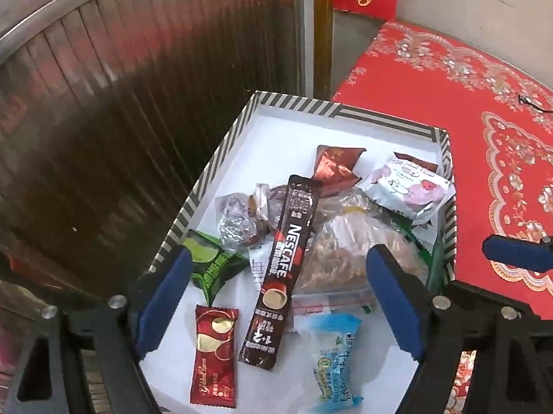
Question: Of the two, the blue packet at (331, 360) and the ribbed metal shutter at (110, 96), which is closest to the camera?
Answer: The blue packet.

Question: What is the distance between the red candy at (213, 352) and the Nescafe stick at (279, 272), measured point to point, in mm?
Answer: 80 mm.

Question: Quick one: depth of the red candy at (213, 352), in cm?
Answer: 15.5 cm.

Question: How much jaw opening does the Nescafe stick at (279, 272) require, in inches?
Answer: 0.9 in.

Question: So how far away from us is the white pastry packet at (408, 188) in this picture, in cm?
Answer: 17.8 cm.

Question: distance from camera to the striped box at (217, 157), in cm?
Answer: 23.7 cm.

